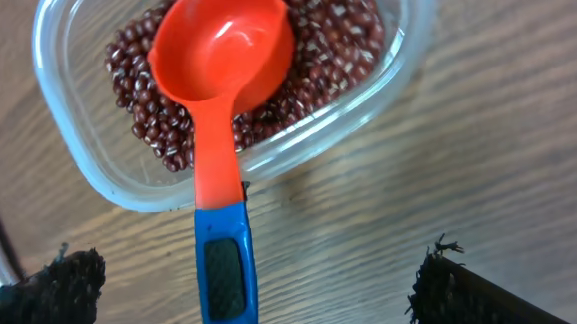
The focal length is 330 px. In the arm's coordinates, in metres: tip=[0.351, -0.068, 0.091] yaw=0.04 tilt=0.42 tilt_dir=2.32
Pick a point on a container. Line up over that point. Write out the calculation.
Container: pixel (91, 1)
Going straight down, the gripper lands at: (312, 192)
Offset right in the picture ≈ -0.095 m
Offset up in the picture ≈ 0.098 m
Picture right, in the arm's axes = (cos(yaw), sin(yaw)) = (cos(0.04), sin(0.04)) = (0.999, 0.040)
Picture up, in the arm's axes = (-sin(yaw), cos(yaw)) = (-0.040, 0.999)
Move = offset right × picture right + offset up × picture up = -0.095 × (0.999, 0.040) + 0.098 × (-0.040, 0.999) = (-0.099, 0.094) m
Target = tip + move = (0.351, -0.068) + (-0.099, 0.094) = (0.252, 0.026) m
Distance to move = √((-0.099)² + 0.094²) = 0.137 m
Already lined up (within 0.02 m)? 0.137 ≥ 0.02, so no
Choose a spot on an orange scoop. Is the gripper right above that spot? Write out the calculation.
Orange scoop: pixel (220, 55)
Going straight down, the gripper lands at: (312, 192)
Offset right in the picture ≈ -0.044 m
Offset up in the picture ≈ 0.076 m
Picture right, in the arm's axes = (cos(yaw), sin(yaw)) = (cos(0.04), sin(0.04)) = (0.999, 0.040)
Picture up, in the arm's axes = (-sin(yaw), cos(yaw)) = (-0.040, 0.999)
Move = offset right × picture right + offset up × picture up = -0.044 × (0.999, 0.040) + 0.076 × (-0.040, 0.999) = (-0.047, 0.074) m
Target = tip + move = (0.351, -0.068) + (-0.047, 0.074) = (0.304, 0.006) m
Distance to move = √((-0.047)² + 0.074²) = 0.088 m
Lined up (within 0.02 m)? 0.088 ≥ 0.02, so no
